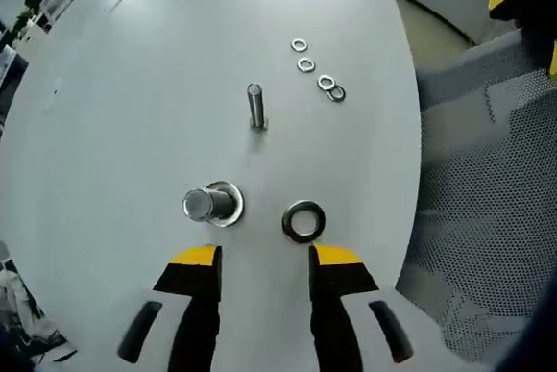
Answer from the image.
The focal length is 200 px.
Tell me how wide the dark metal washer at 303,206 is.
It's about 35mm across.

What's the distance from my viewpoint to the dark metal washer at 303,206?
Estimated at 165mm.

